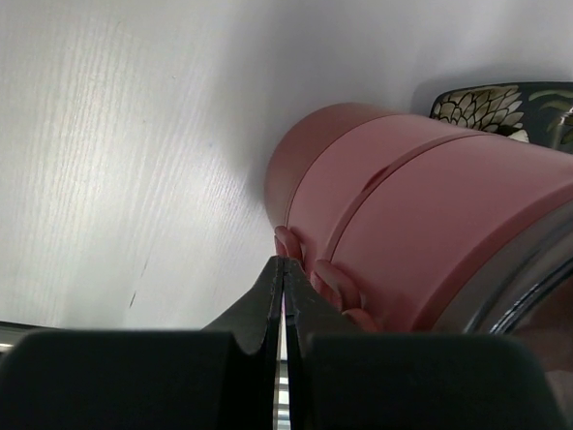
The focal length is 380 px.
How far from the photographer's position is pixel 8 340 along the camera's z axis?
317 millimetres

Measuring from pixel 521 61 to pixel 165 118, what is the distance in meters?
0.33

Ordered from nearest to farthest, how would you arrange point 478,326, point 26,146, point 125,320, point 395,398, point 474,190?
point 395,398
point 478,326
point 474,190
point 26,146
point 125,320

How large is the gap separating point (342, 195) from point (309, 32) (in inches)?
6.77

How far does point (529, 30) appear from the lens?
1.117 ft

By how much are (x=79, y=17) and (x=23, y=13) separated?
32 mm

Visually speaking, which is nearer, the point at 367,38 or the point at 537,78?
the point at 367,38

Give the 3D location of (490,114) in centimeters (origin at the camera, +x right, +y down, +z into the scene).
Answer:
(19.1, -9.4, 34.9)

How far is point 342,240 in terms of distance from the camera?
0.539ft

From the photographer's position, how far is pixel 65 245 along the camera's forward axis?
302 mm

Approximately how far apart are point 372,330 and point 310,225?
0.08m

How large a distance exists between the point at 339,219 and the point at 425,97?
0.22m

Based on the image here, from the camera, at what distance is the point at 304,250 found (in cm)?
19.9

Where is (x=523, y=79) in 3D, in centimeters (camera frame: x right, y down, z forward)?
(22.8, -13.0, 35.8)

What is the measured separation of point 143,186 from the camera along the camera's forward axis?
0.30 metres

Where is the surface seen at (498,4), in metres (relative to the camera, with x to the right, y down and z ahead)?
(0.184, -0.183, 0.323)

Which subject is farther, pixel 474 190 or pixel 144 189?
pixel 144 189

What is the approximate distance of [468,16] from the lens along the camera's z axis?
320mm

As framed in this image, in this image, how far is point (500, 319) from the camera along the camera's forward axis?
0.10 meters

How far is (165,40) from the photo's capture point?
267 millimetres

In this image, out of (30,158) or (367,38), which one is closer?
(30,158)

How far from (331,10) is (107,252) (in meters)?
0.26

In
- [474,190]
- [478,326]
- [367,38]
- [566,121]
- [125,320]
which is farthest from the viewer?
[566,121]
